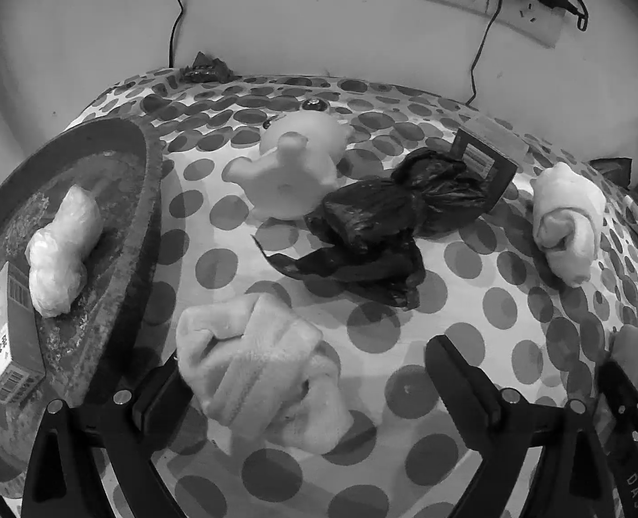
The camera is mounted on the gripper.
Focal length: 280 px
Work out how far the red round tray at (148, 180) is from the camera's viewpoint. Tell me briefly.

About 4.7 inches from the camera.

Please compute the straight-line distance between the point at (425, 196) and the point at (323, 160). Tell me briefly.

Somewhere around 2.1 inches.

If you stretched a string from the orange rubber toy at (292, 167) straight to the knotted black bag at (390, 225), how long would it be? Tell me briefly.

Around 1.9 inches, point to point.

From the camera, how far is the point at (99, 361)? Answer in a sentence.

The camera is 2.8 inches from the point at (99, 361).

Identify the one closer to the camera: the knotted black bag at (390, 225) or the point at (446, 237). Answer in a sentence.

The knotted black bag at (390, 225) is closer.

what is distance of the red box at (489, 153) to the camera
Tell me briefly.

5.2 inches, roughly.

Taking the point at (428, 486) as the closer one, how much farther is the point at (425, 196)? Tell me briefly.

by 1.9 inches

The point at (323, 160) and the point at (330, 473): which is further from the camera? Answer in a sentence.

It would be the point at (323, 160).

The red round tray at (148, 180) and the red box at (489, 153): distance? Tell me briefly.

Straight line: 7.5 inches.

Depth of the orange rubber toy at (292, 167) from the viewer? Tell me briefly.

4.5 inches or so.

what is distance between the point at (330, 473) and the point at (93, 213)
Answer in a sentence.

It comes to 7.2 inches.

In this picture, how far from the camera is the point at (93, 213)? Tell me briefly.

Around 4.8 inches.

